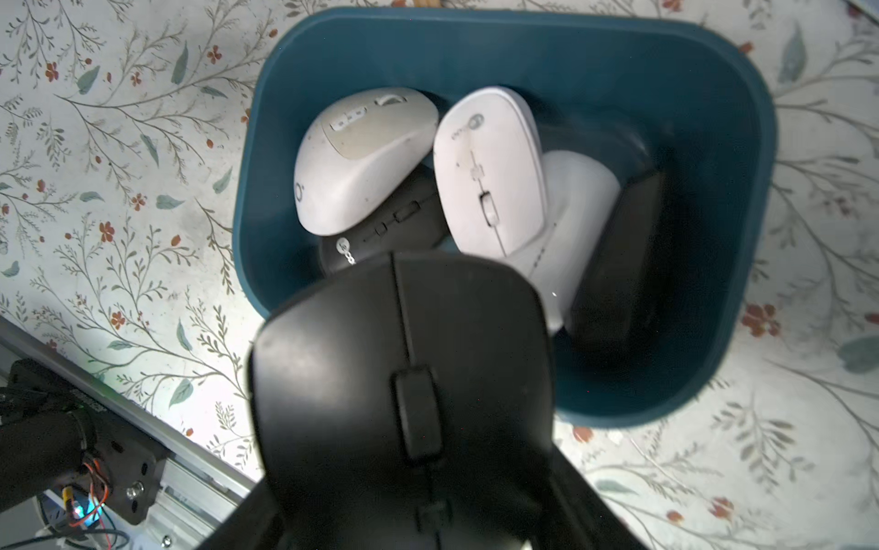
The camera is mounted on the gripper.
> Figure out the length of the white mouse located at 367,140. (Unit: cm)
10.1 centimetres
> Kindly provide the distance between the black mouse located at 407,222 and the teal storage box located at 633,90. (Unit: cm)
13.7 centimetres
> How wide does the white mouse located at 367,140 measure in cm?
6.1 centimetres
